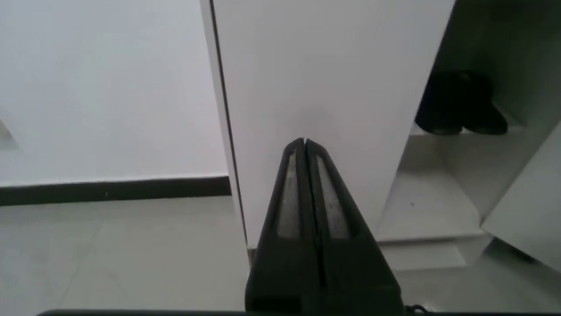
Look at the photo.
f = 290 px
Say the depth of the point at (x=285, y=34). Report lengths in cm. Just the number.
28.6
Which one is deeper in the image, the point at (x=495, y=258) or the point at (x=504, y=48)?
point at (x=495, y=258)
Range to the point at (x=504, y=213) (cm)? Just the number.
50.0
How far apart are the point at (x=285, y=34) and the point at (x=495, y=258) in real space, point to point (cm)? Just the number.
70.5
